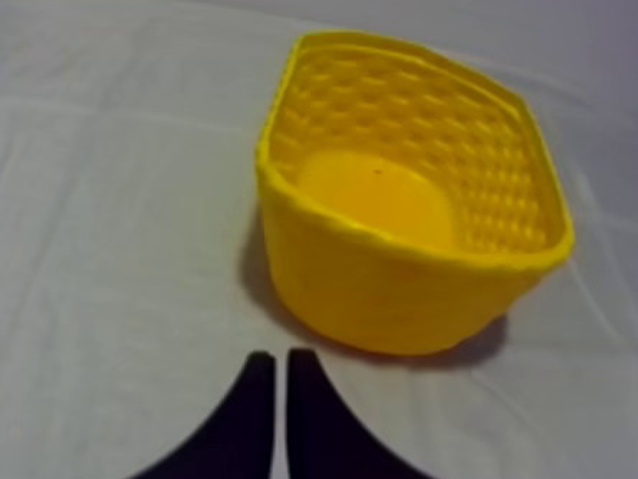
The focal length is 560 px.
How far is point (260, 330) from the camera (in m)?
0.316
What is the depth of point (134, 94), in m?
0.444
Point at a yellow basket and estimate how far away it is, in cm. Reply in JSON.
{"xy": [415, 213], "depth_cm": 42.1}
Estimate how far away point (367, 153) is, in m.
0.452
